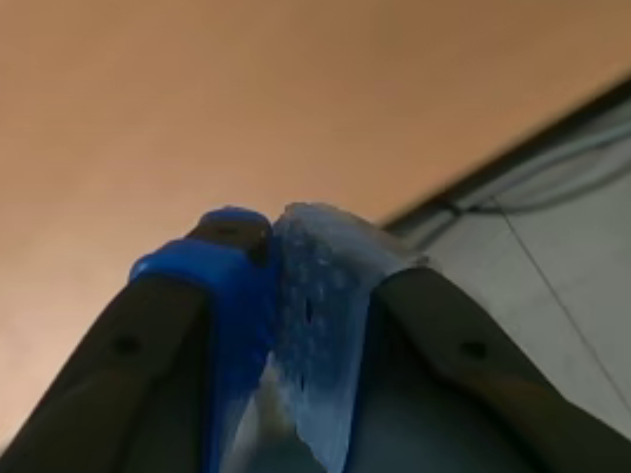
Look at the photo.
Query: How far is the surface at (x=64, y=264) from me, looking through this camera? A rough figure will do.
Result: Roughly 48 centimeters
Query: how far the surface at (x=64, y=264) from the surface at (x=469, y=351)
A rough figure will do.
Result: Roughly 41 centimeters
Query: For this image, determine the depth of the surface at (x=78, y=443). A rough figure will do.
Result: Roughly 7 centimeters
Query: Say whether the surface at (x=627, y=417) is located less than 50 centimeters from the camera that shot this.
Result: No
